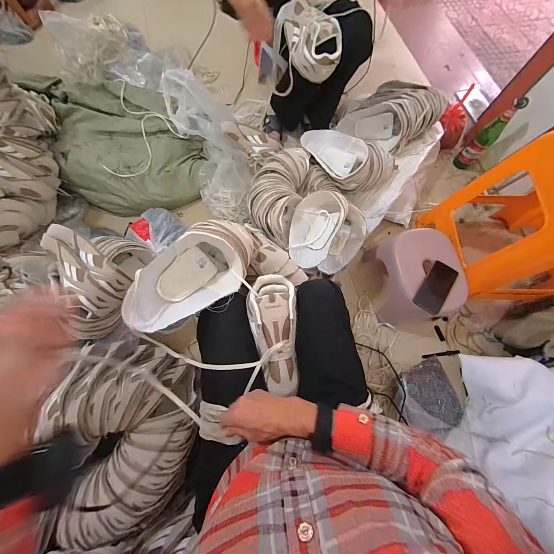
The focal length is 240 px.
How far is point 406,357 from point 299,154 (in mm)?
811

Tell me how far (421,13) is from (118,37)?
1.76 metres

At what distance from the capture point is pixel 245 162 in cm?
101.6

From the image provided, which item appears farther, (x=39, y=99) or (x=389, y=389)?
(x=39, y=99)

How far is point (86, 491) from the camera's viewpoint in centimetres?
56.8

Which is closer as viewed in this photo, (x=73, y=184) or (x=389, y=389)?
(x=389, y=389)

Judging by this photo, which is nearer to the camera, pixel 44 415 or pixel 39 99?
pixel 44 415

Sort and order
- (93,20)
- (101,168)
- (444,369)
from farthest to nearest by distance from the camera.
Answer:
(93,20)
(101,168)
(444,369)

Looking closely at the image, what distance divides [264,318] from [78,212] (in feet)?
3.32

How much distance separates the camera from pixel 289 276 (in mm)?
607

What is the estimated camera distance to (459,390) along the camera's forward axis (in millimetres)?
821

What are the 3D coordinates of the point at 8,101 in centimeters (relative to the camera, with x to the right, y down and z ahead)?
(-90.6, -59.2, 82.4)

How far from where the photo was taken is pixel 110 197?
0.95 metres

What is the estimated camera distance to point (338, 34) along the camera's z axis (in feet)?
2.42

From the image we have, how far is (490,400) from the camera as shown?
751 mm

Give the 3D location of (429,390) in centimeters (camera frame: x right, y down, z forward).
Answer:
(49.4, 36.8, 79.0)

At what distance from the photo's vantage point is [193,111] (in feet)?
3.31

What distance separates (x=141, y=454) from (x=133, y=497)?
0.08 m

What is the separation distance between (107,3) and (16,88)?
4.436 ft

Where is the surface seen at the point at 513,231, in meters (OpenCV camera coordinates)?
(1.026, -0.198, 1.059)

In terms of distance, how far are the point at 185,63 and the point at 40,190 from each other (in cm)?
82.4

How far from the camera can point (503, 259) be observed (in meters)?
0.69

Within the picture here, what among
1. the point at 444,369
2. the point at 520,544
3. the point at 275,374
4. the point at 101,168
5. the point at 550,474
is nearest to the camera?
the point at 520,544
